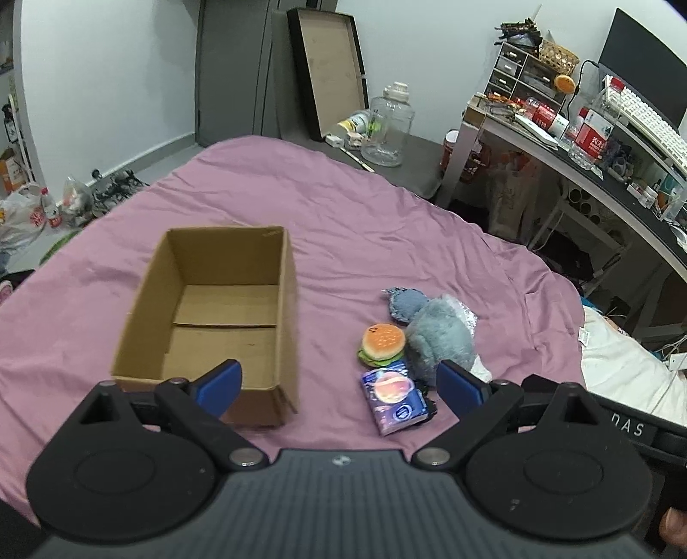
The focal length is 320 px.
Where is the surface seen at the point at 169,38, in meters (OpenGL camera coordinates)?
(-0.800, 1.165, -0.990)

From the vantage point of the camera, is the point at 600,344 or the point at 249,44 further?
the point at 249,44

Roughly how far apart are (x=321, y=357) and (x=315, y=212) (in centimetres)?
28.1

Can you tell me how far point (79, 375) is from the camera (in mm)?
280

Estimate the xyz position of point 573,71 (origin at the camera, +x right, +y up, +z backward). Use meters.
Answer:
(0.656, 0.606, -0.558)

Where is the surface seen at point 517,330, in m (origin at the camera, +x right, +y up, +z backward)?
(0.283, -0.070, -0.453)

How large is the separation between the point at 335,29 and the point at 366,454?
1122 mm

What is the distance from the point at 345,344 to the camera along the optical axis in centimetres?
37.6

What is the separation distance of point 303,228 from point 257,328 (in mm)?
211

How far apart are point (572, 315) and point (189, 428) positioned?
0.632 m

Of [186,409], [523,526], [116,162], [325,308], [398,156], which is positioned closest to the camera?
[523,526]

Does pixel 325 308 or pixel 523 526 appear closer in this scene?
pixel 523 526

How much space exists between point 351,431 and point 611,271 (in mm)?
1009

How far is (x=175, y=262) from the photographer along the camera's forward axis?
0.364 metres

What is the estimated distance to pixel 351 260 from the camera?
0.483 metres

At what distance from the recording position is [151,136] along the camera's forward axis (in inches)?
50.48

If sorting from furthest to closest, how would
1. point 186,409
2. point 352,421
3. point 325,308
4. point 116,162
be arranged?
point 116,162, point 325,308, point 352,421, point 186,409

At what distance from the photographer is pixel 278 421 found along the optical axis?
0.270 metres

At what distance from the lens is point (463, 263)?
51.7 cm

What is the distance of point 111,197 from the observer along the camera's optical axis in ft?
3.311

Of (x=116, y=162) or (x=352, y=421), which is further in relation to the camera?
(x=116, y=162)

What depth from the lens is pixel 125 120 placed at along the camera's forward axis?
1.083 meters

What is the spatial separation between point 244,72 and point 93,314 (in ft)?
4.288
